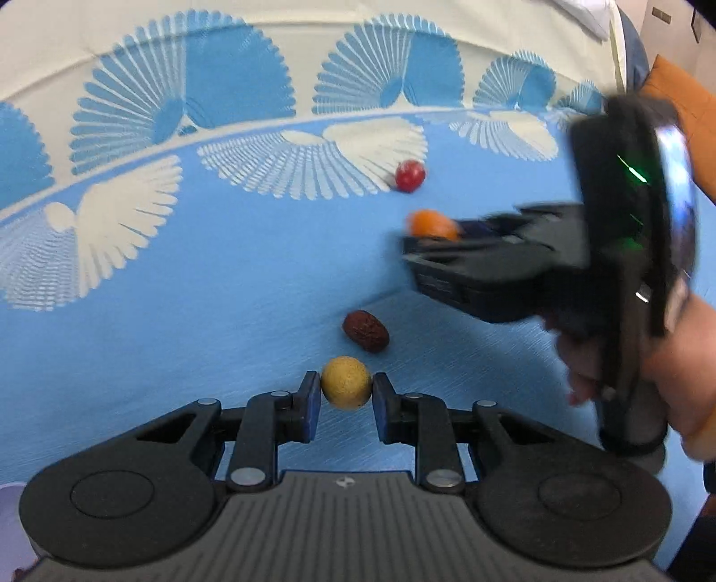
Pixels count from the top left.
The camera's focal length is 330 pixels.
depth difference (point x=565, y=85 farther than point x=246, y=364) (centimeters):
31.9
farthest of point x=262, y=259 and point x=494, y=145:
point x=494, y=145
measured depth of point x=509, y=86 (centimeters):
48.6
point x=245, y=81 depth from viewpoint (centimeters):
31.0
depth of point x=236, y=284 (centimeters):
23.8
